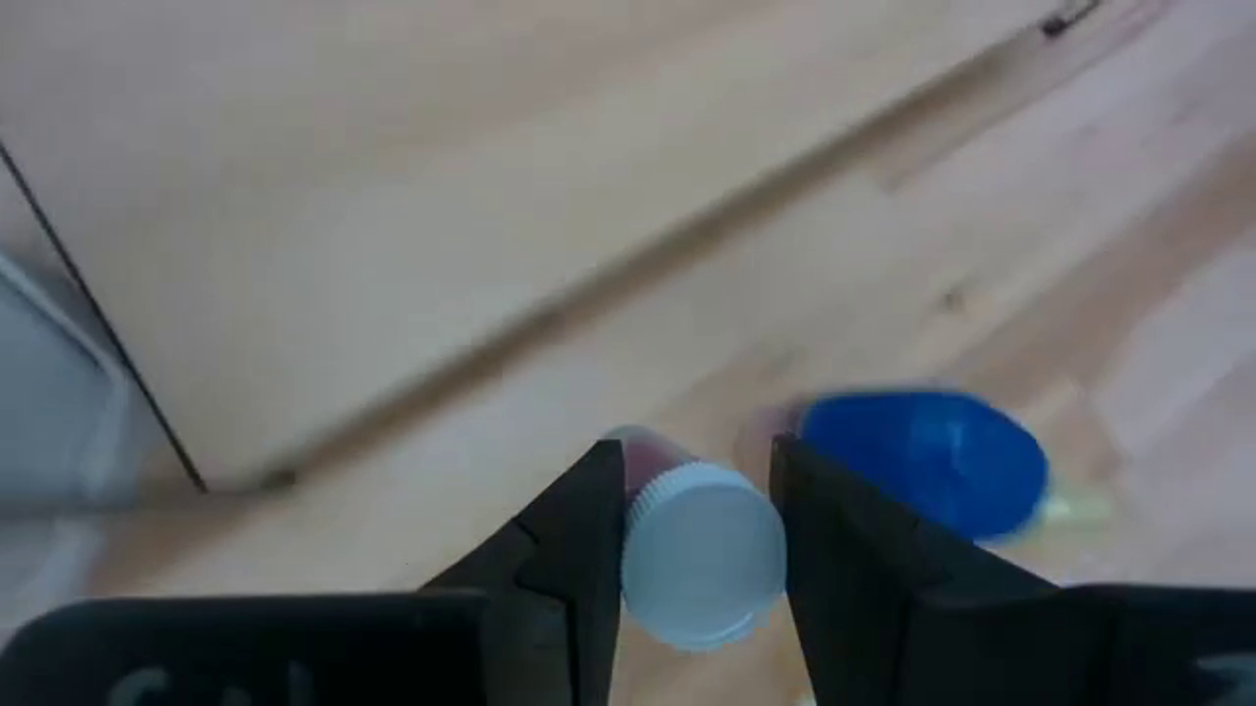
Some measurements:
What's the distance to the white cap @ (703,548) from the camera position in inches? Close to 3.6 in.
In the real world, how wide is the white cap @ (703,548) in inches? 0.9 in wide.
